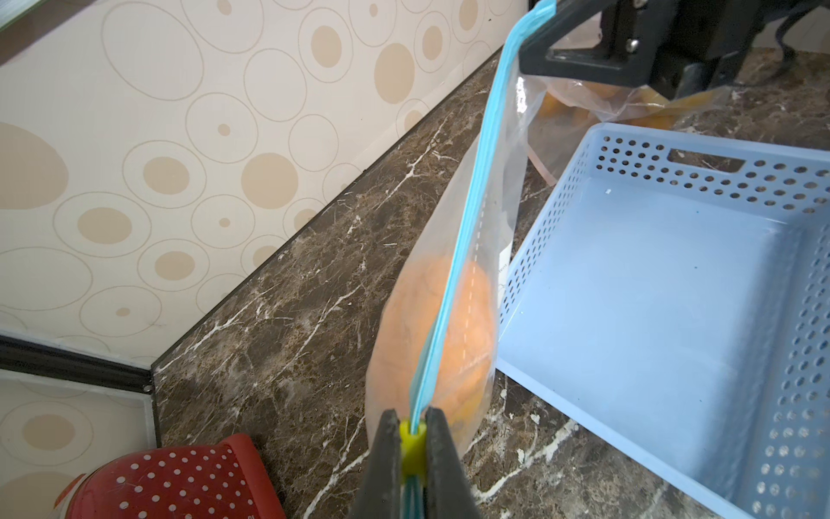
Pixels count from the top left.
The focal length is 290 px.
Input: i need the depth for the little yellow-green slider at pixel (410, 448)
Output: 0.080 metres or so.
